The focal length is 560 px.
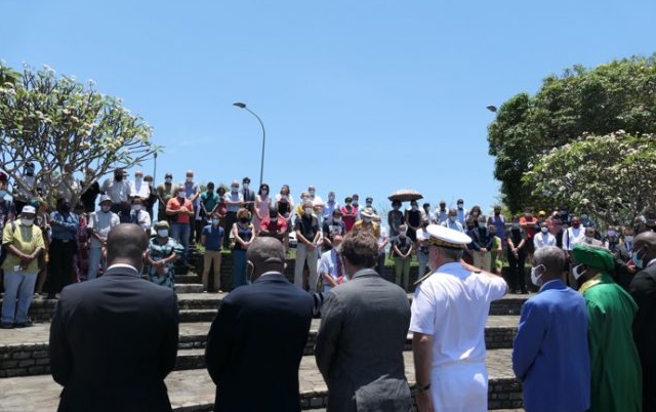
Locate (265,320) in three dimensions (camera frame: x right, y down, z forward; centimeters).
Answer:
(-36, 66, 324)

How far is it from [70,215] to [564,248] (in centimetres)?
1150

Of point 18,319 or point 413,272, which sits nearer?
point 18,319

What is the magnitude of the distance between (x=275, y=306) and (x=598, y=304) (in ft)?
8.50

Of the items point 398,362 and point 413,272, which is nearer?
point 398,362

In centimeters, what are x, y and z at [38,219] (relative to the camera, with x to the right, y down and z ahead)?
(-565, 27, 1081)

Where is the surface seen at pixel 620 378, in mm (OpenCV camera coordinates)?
(2208, 1304, 4255)

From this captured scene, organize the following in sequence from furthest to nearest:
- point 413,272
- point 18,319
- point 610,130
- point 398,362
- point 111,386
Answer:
point 610,130, point 413,272, point 18,319, point 398,362, point 111,386

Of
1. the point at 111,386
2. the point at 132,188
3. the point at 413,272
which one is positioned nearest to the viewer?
the point at 111,386

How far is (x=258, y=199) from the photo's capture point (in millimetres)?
13544

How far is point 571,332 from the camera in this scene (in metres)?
4.02

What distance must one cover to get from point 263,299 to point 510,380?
5.37 metres

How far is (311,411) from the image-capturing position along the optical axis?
242 inches

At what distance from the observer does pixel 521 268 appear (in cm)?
1482

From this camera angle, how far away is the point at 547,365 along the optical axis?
3.99 metres

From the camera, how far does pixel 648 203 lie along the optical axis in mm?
22570

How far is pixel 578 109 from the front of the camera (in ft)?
94.7

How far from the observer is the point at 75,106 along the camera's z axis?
1581 cm

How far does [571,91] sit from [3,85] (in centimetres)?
2607

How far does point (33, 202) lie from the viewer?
9.63 meters

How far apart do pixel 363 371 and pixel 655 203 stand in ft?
74.6

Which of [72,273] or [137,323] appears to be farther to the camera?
[72,273]

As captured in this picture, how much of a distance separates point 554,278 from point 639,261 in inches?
99.2
